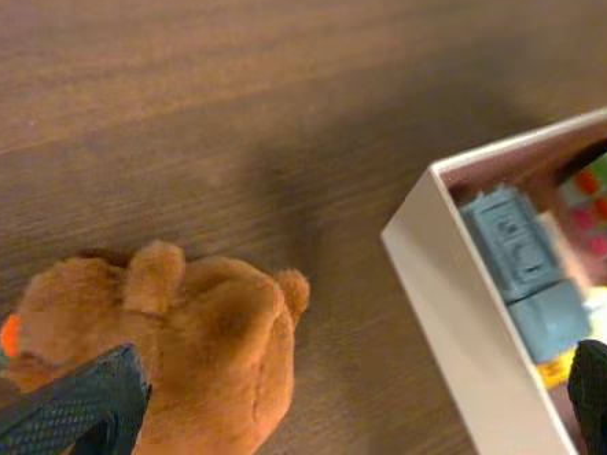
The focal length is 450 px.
The lateral offset of the brown plush toy located at (169, 338) from the gripper fingertips is 3 in to the left.
The forward distance from the fingertips along the gripper's axis to the brown plush toy located at (169, 338) is 2 in.
